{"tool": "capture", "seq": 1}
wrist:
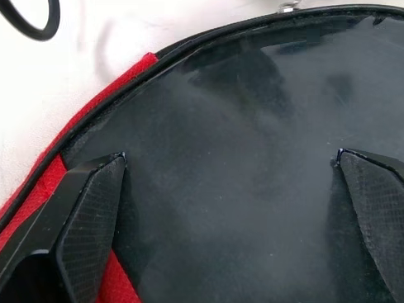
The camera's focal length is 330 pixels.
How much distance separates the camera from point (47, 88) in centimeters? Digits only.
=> 12.6
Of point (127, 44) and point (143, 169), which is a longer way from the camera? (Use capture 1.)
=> point (127, 44)
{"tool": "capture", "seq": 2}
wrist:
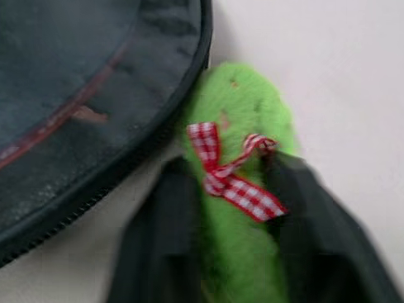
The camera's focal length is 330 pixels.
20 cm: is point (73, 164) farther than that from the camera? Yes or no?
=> No
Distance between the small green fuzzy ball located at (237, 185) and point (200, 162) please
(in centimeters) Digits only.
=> 1.3
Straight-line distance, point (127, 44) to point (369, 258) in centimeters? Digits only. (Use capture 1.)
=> 12.0
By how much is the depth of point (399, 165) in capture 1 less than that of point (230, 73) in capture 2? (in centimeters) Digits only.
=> 2.1
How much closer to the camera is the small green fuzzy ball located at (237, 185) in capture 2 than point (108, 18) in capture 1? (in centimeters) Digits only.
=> 6.3
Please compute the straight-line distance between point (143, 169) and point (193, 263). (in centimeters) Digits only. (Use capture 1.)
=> 3.2
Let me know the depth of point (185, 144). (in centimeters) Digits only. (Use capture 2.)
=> 9.7
